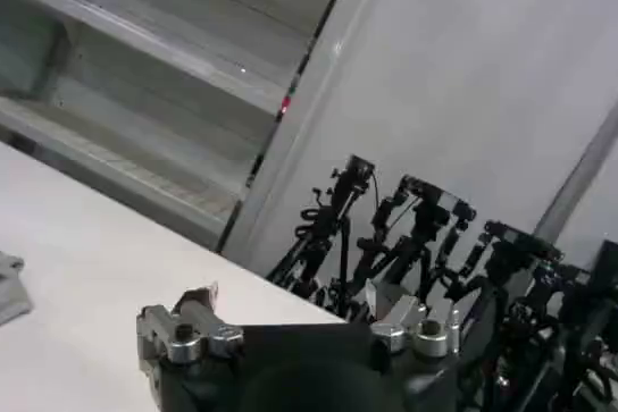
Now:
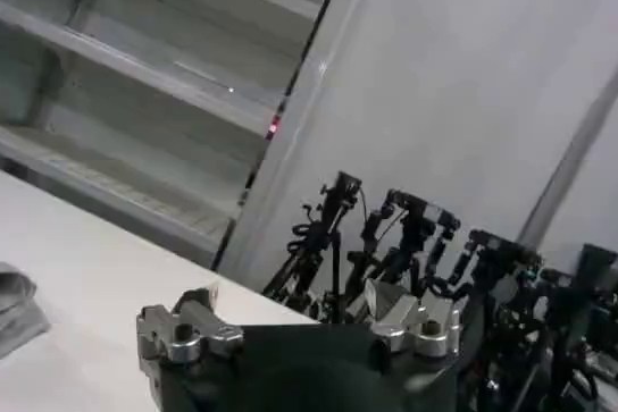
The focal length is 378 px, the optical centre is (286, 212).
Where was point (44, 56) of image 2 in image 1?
[53, 27]
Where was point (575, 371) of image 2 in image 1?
[589, 371]
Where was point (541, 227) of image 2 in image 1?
[559, 221]
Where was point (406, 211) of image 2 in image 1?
[419, 199]
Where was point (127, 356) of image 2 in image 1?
[117, 341]
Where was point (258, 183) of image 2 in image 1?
[266, 164]
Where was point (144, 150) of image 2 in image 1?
[152, 127]
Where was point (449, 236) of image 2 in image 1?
[463, 227]
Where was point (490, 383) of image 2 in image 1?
[499, 378]
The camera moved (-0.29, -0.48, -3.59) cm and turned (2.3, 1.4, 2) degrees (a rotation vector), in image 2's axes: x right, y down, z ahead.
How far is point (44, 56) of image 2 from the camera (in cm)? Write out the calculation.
In image 1: (53, 27)
Lens distortion: small
Corrected for the turn = (53, 27) rotated by (-2.3, -1.4, -2) degrees = (38, 51)
Parallax in x = 38 − 44 = -6 px, too small to triangulate
Depth by eye ≈ 135.2 cm
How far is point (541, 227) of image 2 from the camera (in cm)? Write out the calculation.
In image 1: (559, 221)
Lens distortion: small
Corrected for the turn = (559, 221) rotated by (-2.3, -1.4, -2) degrees = (546, 227)
Parallax in x = 546 − 541 = 5 px, too small to triangulate
Depth by eye ≈ 155.3 cm
